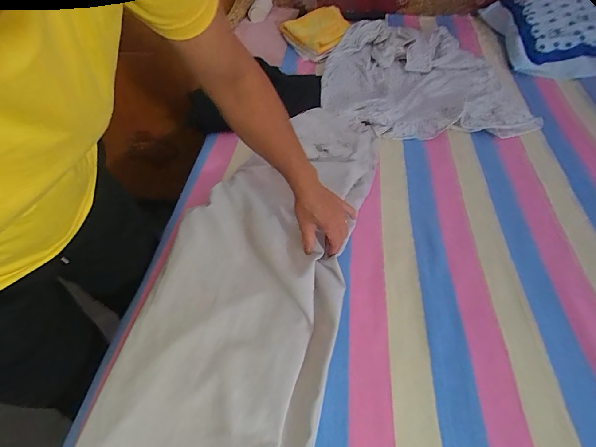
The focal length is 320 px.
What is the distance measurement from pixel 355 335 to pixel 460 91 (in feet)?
2.17

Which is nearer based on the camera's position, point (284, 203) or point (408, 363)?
point (408, 363)

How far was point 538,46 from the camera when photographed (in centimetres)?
82.8

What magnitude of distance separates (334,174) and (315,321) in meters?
0.31

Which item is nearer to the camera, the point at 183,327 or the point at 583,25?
the point at 183,327

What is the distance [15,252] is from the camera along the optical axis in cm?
33.4

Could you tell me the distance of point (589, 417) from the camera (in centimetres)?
41.4

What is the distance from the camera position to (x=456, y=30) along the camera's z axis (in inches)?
39.46

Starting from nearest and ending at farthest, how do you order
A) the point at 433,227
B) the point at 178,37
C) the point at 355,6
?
the point at 178,37 < the point at 433,227 < the point at 355,6

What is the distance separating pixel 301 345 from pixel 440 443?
200 mm

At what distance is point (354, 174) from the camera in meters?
0.64

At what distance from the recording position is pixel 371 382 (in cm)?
42.8

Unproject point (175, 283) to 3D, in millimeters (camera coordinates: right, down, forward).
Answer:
(-190, 93, 504)

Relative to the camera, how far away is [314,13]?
101.8cm

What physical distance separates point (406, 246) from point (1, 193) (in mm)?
541

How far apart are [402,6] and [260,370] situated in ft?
3.84

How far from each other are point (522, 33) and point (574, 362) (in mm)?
820

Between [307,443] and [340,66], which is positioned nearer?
[307,443]

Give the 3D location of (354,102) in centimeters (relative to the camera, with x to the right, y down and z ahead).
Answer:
(14.2, -30.5, 81.6)

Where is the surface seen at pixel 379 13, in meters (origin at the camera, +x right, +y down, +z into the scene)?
(0.276, -0.709, 1.092)

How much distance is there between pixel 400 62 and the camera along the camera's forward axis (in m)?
0.90

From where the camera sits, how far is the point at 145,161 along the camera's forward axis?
1035mm

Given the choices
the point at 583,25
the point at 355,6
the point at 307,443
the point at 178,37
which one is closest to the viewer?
the point at 178,37
